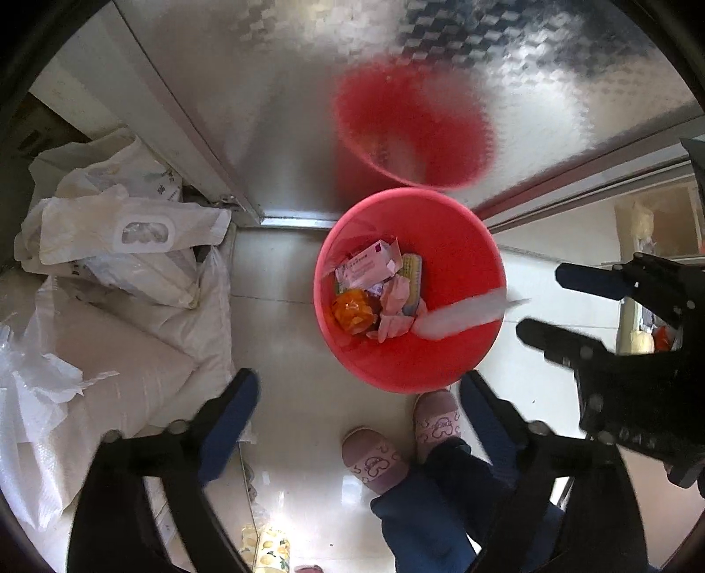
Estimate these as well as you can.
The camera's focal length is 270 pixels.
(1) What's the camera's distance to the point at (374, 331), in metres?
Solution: 0.459 metres
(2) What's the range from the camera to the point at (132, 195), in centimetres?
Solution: 18.7 centimetres
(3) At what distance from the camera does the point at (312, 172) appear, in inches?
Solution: 10.0 inches
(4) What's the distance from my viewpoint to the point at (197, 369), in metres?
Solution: 0.341 metres
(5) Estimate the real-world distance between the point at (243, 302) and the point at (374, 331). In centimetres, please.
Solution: 25.0 centimetres
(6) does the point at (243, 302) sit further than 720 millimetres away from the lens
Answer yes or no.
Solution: No
